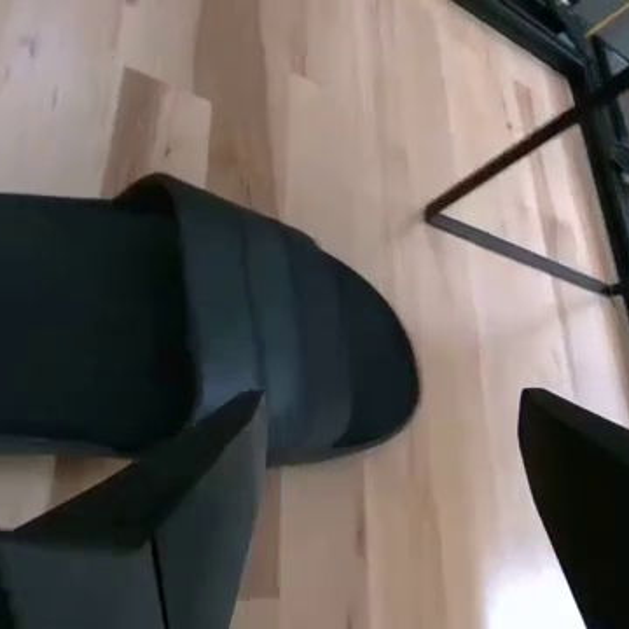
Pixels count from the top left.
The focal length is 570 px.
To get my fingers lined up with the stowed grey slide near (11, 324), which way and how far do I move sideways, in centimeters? 11.3 left
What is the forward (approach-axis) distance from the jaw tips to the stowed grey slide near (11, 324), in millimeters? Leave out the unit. 63
